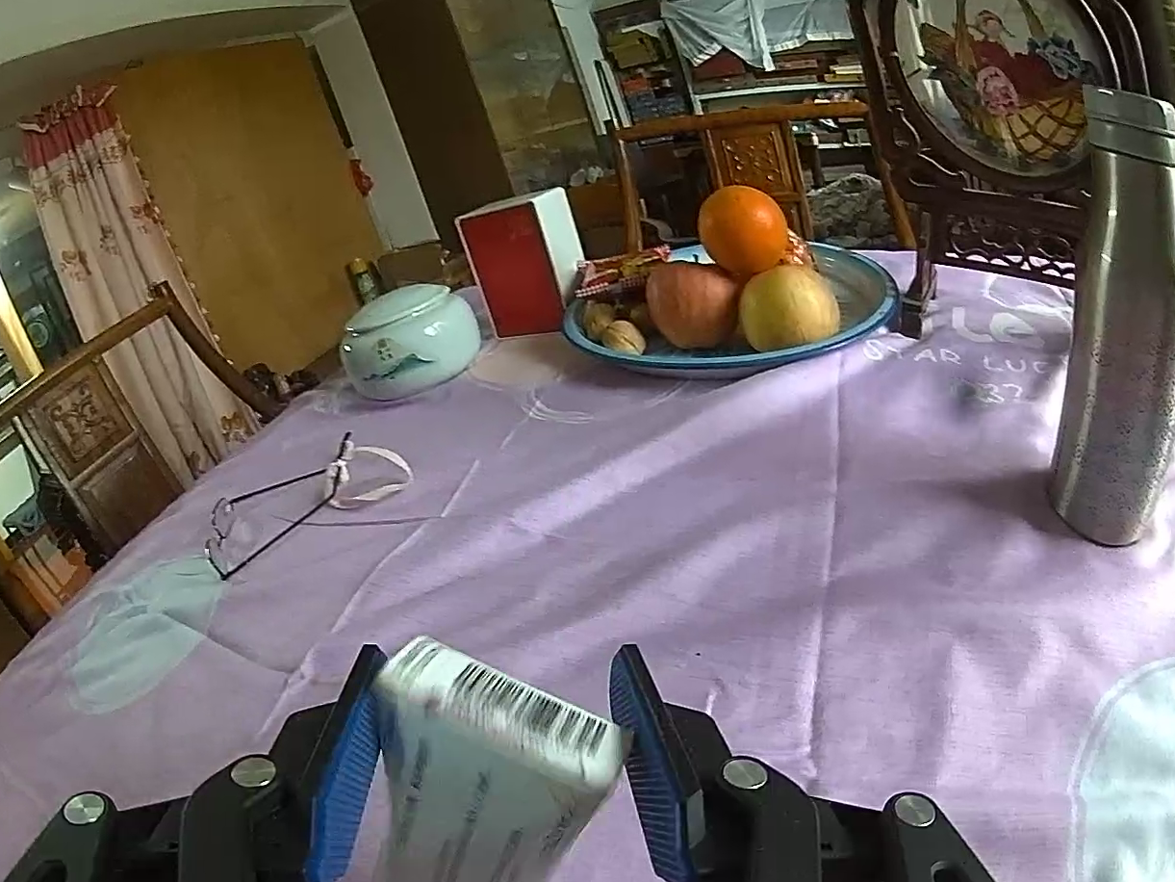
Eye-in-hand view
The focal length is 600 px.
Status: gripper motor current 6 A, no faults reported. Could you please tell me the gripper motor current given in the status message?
The gripper motor current is 6 A.
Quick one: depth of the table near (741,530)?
27.6 centimetres
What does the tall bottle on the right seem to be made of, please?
Brushed metal, possibly stainless steel
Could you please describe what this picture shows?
A gripper holds a small white box with a barcode above a cloth-covered table, with household items on the table and chairs around it.
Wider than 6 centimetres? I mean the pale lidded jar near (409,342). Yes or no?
yes
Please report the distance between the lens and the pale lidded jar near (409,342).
51.5 centimetres
